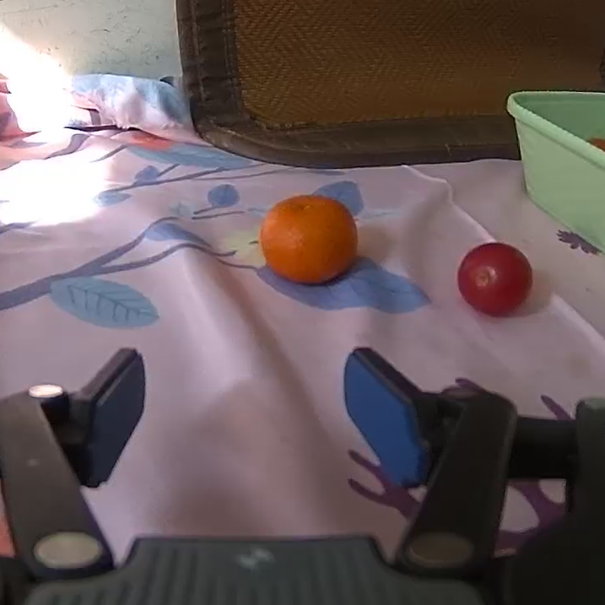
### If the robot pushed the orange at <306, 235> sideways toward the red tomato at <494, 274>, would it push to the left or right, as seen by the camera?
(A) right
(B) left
A

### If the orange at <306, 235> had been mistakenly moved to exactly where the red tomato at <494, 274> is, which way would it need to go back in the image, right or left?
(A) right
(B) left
B

